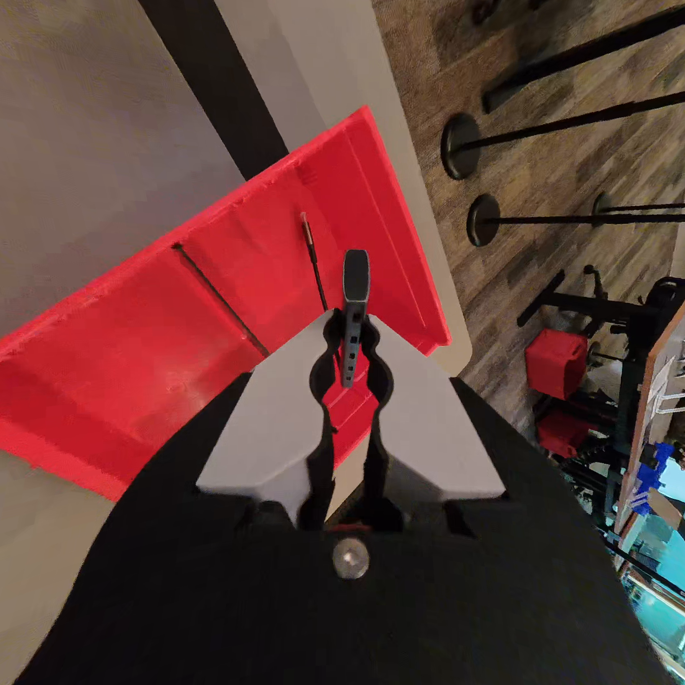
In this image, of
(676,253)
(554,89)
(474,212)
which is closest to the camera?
(474,212)

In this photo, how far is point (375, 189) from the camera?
0.769 feet

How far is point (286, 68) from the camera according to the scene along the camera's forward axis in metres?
0.256

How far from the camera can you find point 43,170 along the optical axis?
0.199 m

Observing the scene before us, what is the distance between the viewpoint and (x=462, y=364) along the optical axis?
1.676 feet

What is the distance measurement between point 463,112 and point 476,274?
0.729 meters

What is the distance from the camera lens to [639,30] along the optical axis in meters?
1.039

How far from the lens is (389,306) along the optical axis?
0.337m

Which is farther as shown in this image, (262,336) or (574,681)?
(262,336)

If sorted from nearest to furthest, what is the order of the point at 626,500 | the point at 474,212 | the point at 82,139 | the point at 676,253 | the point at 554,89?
1. the point at 82,139
2. the point at 474,212
3. the point at 554,89
4. the point at 626,500
5. the point at 676,253

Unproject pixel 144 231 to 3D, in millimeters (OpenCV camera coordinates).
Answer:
(-146, -82, 235)

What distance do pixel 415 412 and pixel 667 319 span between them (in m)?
2.281

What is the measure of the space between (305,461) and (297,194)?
0.271 meters

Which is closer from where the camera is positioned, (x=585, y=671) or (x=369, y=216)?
(x=585, y=671)

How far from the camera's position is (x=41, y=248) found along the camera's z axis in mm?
208

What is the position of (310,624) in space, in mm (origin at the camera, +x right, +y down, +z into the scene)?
(-4, 39, 42)

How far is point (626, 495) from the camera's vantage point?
2.283 metres

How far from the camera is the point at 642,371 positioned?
5.176ft

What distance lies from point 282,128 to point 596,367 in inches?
150.49

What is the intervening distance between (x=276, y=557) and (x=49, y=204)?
26.5 centimetres

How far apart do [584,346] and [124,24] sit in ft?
8.646

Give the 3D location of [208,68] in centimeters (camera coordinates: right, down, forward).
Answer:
(-9.6, -19.9, 22.9)

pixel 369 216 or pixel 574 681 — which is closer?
pixel 574 681
